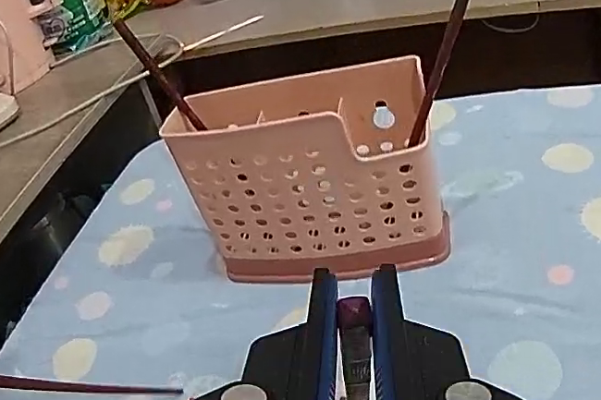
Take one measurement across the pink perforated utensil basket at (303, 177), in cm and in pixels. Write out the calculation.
Physical size: about 17.9 cm
Edge pixels: (194, 200), (433, 157)
Apparent size = sqrt((433 - 194)^2 + (200 - 157)^2) = 243 px
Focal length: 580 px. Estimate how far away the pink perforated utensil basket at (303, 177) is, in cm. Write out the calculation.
Distance = focal length * physical size / apparent size = 580 * 17.9 / 243 = 42.7 cm
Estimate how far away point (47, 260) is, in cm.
72.6
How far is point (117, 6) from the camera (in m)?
1.07
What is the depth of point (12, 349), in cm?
43.3
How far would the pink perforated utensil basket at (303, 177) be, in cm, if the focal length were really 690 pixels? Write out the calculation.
Distance = focal length * physical size / apparent size = 690 * 17.9 / 243 = 50.8 cm
